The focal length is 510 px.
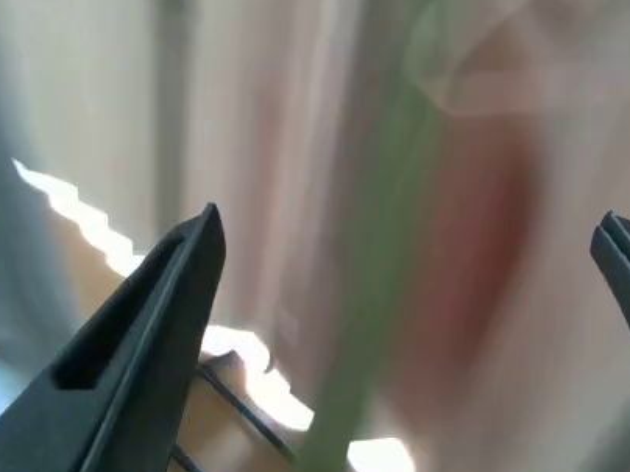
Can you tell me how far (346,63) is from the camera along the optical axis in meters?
0.65

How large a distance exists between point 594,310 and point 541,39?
11.71 inches

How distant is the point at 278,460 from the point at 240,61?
0.73 metres

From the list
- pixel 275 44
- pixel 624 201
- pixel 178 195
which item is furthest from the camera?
pixel 178 195

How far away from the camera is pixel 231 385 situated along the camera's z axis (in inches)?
43.19

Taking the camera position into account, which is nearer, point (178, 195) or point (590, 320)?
point (590, 320)

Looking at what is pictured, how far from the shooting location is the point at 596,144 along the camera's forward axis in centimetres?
46.8

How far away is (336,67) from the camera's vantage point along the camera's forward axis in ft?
2.16

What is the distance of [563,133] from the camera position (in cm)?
48.7

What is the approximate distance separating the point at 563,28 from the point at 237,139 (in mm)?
514

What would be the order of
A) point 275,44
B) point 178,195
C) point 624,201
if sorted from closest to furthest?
point 624,201 → point 275,44 → point 178,195

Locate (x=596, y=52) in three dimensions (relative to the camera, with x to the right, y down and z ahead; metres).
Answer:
(0.258, -0.169, 0.437)

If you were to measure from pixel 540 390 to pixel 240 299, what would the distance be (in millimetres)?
594

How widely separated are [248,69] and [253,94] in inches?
1.38

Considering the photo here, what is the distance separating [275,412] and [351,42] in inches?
29.35

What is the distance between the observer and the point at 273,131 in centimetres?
76.8

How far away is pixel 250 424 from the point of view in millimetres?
1039

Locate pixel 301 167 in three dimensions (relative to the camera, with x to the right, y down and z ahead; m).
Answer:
(-0.016, -0.102, 0.770)

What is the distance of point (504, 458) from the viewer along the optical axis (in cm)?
71.6

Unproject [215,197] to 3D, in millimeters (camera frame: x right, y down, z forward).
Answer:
(-170, -68, 924)

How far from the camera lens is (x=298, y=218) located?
0.82 meters
